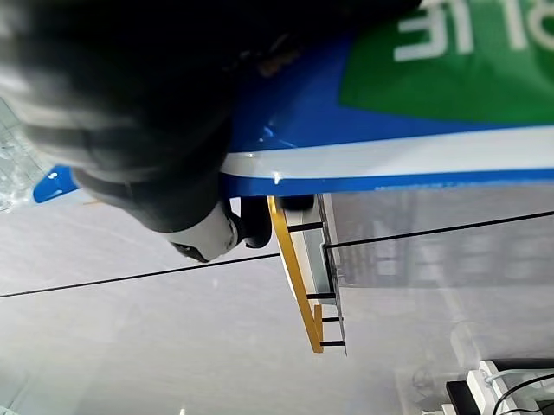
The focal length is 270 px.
Compute the depth of the point at (248, 305) in camera coordinates. Tell me briefly.

I'd say 54.6 cm.

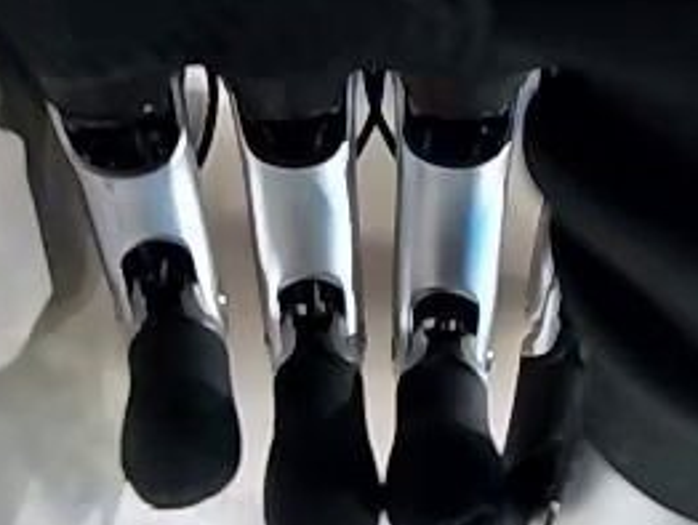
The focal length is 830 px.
Compute the depth of the point at (179, 313) in camera coordinates. Tell me briefly.

I'd say 12.8 cm.

